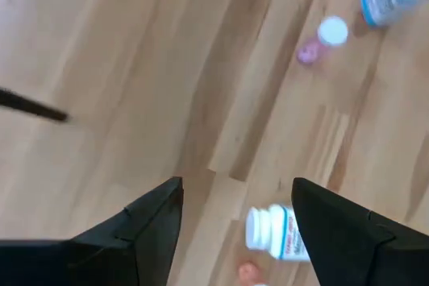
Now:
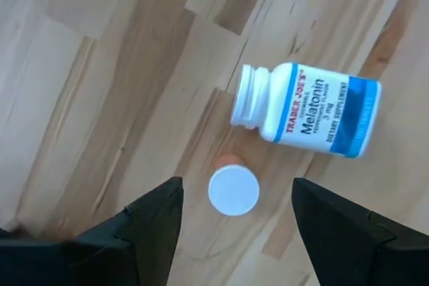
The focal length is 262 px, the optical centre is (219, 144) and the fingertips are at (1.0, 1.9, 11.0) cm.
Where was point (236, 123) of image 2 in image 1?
[253, 247]
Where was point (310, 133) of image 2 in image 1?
[300, 252]
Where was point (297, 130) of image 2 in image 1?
[292, 251]
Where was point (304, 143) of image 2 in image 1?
[297, 258]
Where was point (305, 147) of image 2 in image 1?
[297, 260]
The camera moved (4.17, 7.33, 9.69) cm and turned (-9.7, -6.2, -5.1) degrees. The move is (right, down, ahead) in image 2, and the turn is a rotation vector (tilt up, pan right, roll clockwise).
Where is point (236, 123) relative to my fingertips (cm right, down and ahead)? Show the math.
In image 1: (253, 247)
Lens distortion: small
Without the rotation = (253, 247) rotated by (9.7, 6.2, 5.1) degrees = (273, 204)
Shift in y = 204 - 123 = 81 px
Pixels from centre = 204 - 144 = 60 px
Depth = (focal length * move down - pixels from centre * move ahead) / shift = (262 * 7.33 - 60 * 9.69) / 81 = (1920.46 - 581.4) / 81 = 1339.06 / 81 = 16.5 cm
Right of the camera = (x - centre x) * depth / focal length = (236 - 219) * 16.5 / 262 = 1.1 cm
Down from the camera = (y - centre y) * depth / focal length = (123 - 144) * 16.5 / 262 = -1.3 cm
From the fingertips = (right, down, depth) - fingertips = (1.1, -1.3, 16.5) - (1.0, 1.9, 11.0) = (0.1, -3.2, 5.5) cm
Would closing now pinch that exact spot? no
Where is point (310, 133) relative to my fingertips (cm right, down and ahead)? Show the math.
In image 1: (300, 252)
Lens distortion: small
Without the rotation = (300, 252) rotated by (9.7, 6.2, 5.1) degrees = (319, 214)
Shift in y = 214 - 133 = 81 px
Pixels from centre = 214 - 144 = 70 px
Depth = (focal length * move down - pixels from centre * move ahead) / shift = (262 * 7.33 - 70 * 9.69) / 81 = (1920.46 - 678.3) / 81 = 1242.16 / 81 = 15.3 cm
Right of the camera = (x - centre x) * depth / focal length = (310 - 219) * 15.3 / 262 = 5.3 cm
Down from the camera = (y - centre y) * depth / focal length = (133 - 144) * 15.3 / 262 = -0.6 cm
From the fingertips = (right, down, depth) - fingertips = (5.3, -0.6, 15.3) - (1.0, 1.9, 11.0) = (4.3, -2.5, 4.3) cm
Would closing now pinch that exact spot? no
